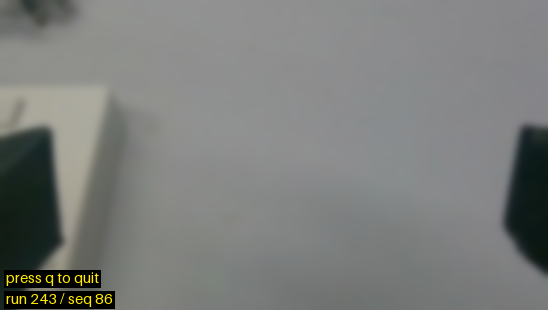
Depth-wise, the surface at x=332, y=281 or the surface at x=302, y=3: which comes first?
The surface at x=332, y=281.
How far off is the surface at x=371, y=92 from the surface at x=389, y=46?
32 millimeters.
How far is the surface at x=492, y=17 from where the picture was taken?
255 millimeters.
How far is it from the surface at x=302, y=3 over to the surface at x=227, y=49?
51 millimeters.
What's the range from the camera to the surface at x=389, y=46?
243 millimeters.
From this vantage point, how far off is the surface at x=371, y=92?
227 millimeters.
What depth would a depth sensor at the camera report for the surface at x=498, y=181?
202 millimeters.
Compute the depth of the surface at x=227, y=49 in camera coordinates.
243 millimeters.
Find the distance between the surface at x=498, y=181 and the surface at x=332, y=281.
79 millimeters.
